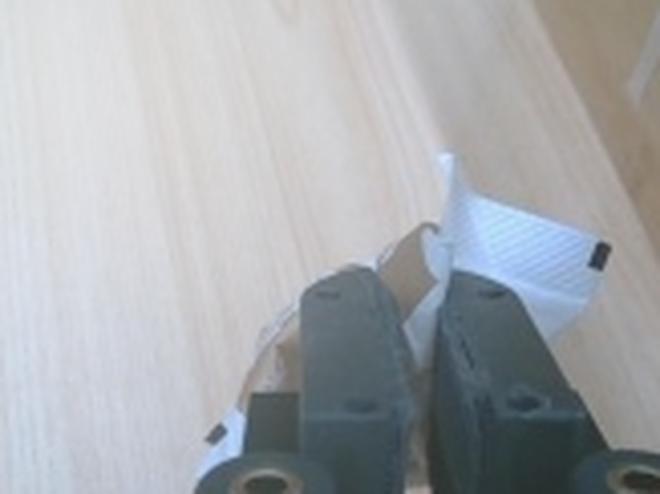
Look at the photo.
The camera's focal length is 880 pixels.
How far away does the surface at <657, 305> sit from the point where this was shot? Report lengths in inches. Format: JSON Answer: {"estimate_in": 7.4}
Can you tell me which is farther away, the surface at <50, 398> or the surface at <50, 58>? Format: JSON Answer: {"estimate": "surface at <50, 58>"}
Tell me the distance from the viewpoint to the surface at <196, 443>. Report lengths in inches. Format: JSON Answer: {"estimate_in": 6.7}
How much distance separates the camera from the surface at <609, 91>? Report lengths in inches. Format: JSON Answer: {"estimate_in": 8.0}
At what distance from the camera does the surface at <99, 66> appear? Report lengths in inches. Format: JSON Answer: {"estimate_in": 8.8}
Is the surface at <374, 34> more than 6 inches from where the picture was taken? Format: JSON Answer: {"estimate": true}
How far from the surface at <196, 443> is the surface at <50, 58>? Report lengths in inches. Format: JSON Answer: {"estimate_in": 4.4}
